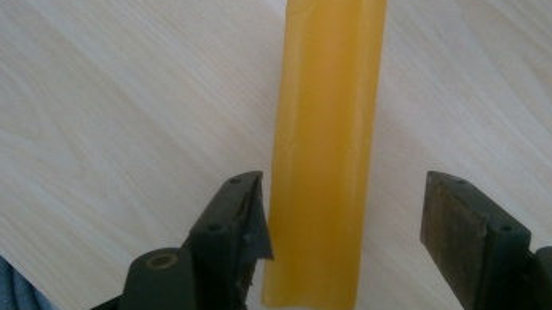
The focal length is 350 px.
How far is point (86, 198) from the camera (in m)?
0.18
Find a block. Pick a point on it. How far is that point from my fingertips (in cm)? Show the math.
Where the fingertips would meet: pixel (339, 192), depth ≈ 11.2 cm
Block: pixel (326, 141), depth ≈ 10.2 cm
Forward = object depth - fingertip depth = 10.2 - 11.2 = -1.0 cm
Right of the fingertips ≈ -0.5 cm
Down from the fingertips ≈ -1.6 cm
Distance = sqrt(forward^2 + right^2 + down^2) = sqrt((-1.0)^2 + (-0.5)^2 + (-1.6)^2) = 2.0 cm
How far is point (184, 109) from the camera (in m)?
0.17
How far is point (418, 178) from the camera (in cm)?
17.0
